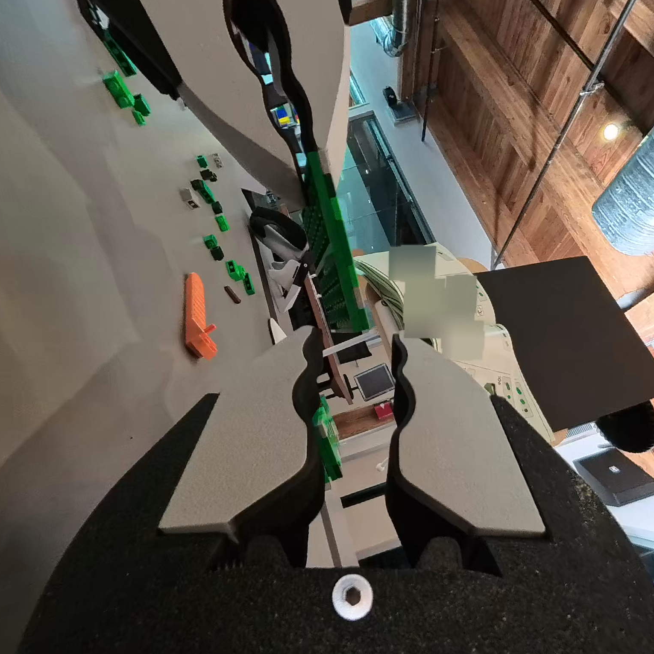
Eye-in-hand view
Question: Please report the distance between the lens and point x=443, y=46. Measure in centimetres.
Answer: 470.0

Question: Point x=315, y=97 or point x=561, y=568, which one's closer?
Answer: point x=561, y=568

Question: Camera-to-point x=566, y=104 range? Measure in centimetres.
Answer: 321.0

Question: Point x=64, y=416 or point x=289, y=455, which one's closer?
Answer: point x=289, y=455

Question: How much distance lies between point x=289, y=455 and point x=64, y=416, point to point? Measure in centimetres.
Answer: 8.0

